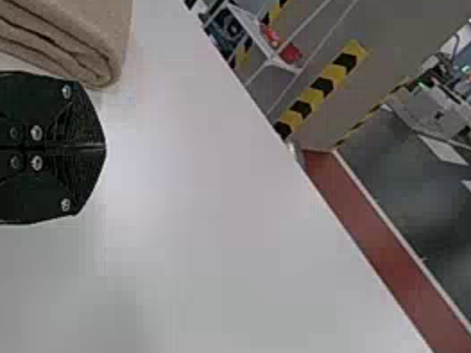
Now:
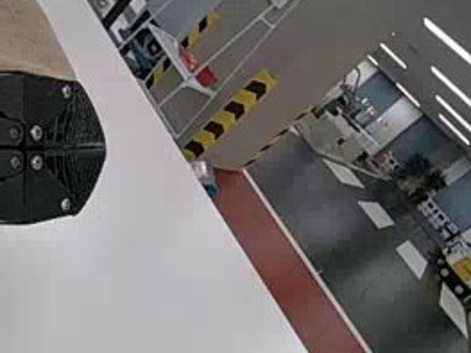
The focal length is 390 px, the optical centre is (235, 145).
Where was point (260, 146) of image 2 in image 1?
[351, 124]
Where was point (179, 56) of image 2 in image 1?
[261, 34]
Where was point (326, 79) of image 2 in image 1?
[423, 48]
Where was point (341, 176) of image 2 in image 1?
[441, 154]
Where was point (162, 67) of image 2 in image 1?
[243, 47]
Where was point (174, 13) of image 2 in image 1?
out of view
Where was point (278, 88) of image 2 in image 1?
[370, 59]
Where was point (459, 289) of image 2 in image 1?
out of view
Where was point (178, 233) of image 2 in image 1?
[284, 233]
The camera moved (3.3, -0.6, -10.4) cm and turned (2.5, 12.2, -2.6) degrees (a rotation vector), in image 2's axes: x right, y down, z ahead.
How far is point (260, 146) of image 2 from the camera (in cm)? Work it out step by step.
Match in image 1: (351, 124)
Lens distortion: small
With the camera's turn undone = (351, 124) rotated by (-2.5, -12.2, 2.6) degrees = (265, 145)
Shift in x = 265 - 260 = 5 px, too small to triangulate
Estimated depth ≈ 306.0 cm
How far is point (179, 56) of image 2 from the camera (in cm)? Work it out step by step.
Match in image 1: (261, 34)
Lens distortion: small
With the camera's turn undone = (261, 34) rotated by (-2.5, -12.2, 2.6) degrees = (182, 51)
Shift in y = 51 - 56 = -5 px, too small to triangulate
Estimated depth ≈ 239.5 cm
